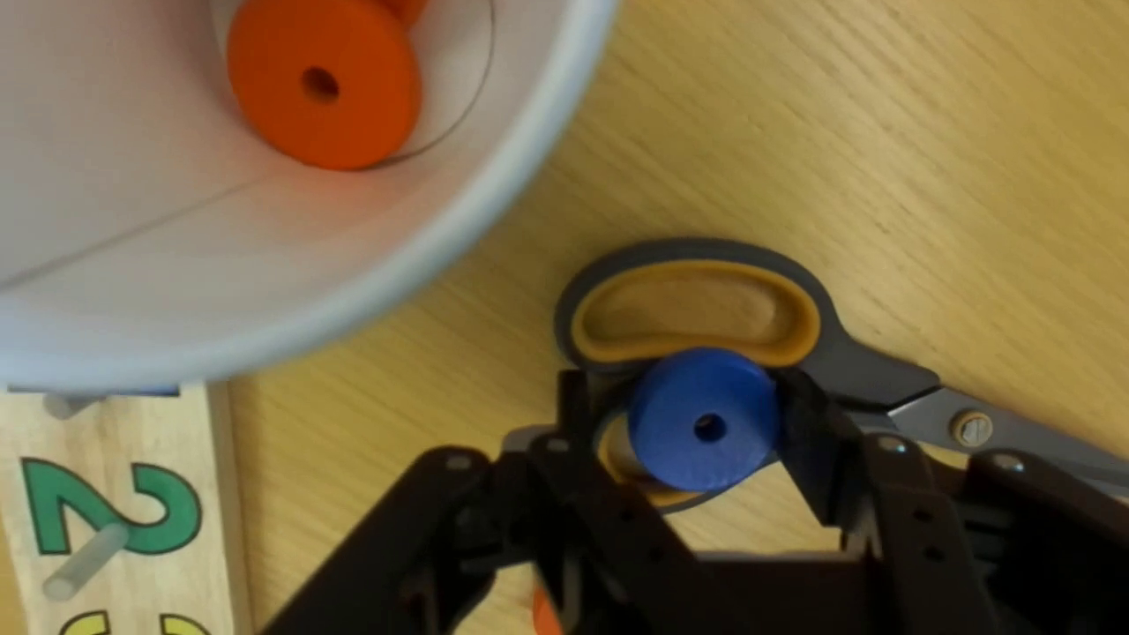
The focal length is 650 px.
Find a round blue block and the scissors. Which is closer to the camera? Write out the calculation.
Round blue block: at (703, 413), depth ≈ 15.4 cm
Scissors: at (892, 393), depth ≈ 17.5 cm
Comparison: 15.4 < 17.5
Closer: round blue block
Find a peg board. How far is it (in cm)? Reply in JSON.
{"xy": [130, 464], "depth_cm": 16.1}
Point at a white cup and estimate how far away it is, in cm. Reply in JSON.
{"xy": [201, 254], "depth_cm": 8.3}
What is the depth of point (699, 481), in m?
0.16
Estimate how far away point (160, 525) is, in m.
0.17
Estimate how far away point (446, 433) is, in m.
0.18
